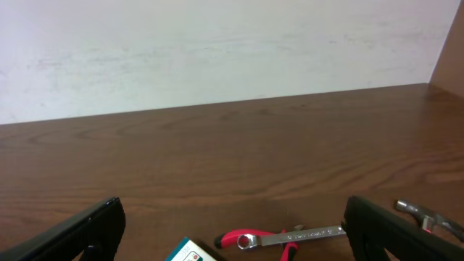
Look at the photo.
What's the straight-line gap from fingertip to the wrench @ (249, 240) in centimeters? Answer: 19
Tell me how far the end effector's fingertips are from the pliers @ (228, 238). Use centimeters. Answer: 19
